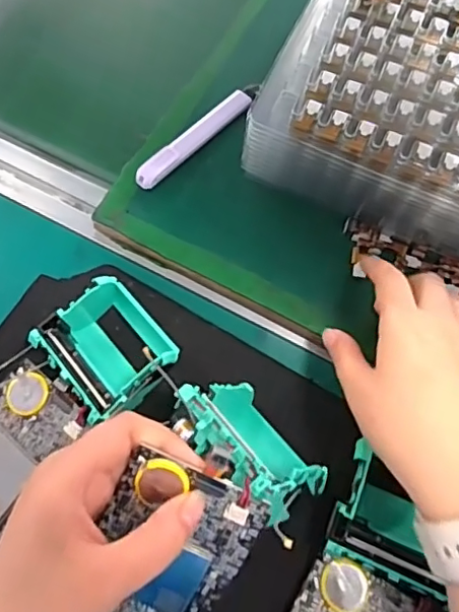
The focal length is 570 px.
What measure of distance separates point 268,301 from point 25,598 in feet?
0.698

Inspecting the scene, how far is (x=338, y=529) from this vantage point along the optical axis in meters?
0.324

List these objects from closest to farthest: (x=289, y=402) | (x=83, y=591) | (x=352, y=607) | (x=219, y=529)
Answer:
(x=83, y=591), (x=219, y=529), (x=352, y=607), (x=289, y=402)

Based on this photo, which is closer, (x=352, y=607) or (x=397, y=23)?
(x=352, y=607)

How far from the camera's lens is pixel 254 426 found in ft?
1.156

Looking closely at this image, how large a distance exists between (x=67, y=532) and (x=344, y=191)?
0.896 feet

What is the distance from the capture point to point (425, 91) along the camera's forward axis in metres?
0.361

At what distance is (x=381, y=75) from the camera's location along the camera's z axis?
14.38 inches

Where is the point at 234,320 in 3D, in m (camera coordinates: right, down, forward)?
(0.003, 0.007, 0.390)

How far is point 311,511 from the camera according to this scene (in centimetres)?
34.5

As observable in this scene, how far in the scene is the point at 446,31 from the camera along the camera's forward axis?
377 millimetres

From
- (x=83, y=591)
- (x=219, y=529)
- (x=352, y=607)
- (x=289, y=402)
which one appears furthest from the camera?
(x=289, y=402)

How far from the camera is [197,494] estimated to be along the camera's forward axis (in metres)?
0.268

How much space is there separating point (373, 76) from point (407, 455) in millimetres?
235

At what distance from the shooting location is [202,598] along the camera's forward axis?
0.973ft

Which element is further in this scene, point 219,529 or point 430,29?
point 430,29

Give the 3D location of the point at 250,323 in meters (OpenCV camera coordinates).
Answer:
(0.014, 0.009, 0.390)

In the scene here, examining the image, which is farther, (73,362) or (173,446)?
(73,362)

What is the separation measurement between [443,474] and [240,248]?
0.624 ft

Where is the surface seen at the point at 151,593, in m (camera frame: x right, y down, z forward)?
(-0.037, 0.133, 0.297)

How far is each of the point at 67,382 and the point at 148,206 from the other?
13.5 cm

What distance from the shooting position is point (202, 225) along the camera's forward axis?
40.0 cm

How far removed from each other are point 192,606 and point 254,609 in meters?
0.051
